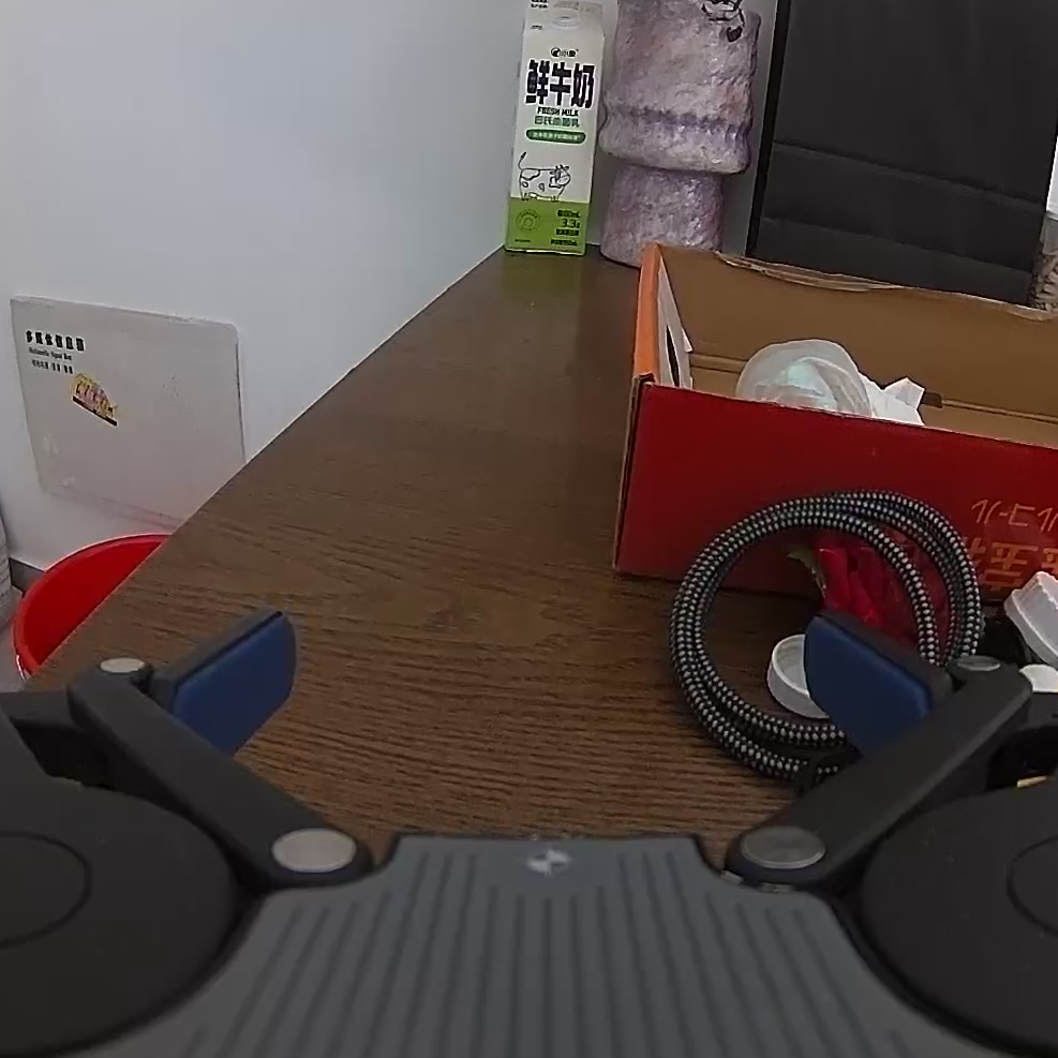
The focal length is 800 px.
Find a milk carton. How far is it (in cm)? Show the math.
Pixel: (566, 33)
Opposite edges: (515, 122), (596, 130)
Apparent size = √((596 - 515)² + (130 - 122)²) = 81 px
Physical size ≈ 7.0 cm
Distance from the camera = focal length · physical size / apparent size = 800 · 7.0 / 81 = 69.1 cm
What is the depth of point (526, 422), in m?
0.38
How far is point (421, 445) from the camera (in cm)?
35.0
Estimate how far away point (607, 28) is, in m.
0.64
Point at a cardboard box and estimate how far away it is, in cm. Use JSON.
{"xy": [1013, 382], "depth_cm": 43.8}
